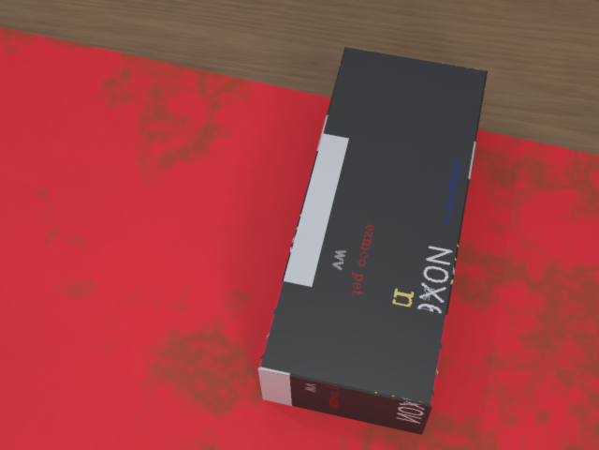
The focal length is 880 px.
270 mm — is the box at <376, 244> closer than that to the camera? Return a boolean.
false
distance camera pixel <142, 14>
484 mm
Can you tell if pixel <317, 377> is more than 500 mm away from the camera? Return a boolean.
false
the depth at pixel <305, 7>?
484 mm
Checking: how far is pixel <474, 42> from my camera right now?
470 mm
